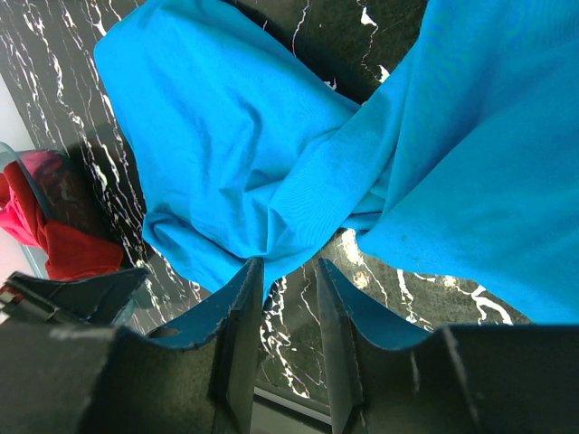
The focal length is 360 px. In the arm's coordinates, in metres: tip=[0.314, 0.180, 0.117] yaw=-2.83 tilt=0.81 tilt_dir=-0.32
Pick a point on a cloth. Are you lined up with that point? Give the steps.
Cloth: at (450, 172)
Where the gripper would land if lowered straight down: (374, 212)
Offset right in the picture ≈ 0.042 m
Offset up in the picture ≈ 0.035 m
Picture right, in the arm's axes = (cos(yaw), sin(yaw)) = (cos(-2.83), sin(-2.83)) = (-0.952, -0.307)
Picture up, in the arm's axes = (-sin(yaw), cos(yaw)) = (0.307, -0.952)
Move = offset right * picture right + offset up * picture up = 0.042 * (-0.952, -0.307) + 0.035 * (0.307, -0.952) = (-0.029, -0.046) m
Target = tip + move = (0.314, 0.180) + (-0.029, -0.046) = (0.285, 0.134) m
Distance to move = sqrt((-0.029)^2 + (-0.046)^2) = 0.054 m
Lined up (within 0.02 m)? 0.054 >= 0.02, so no
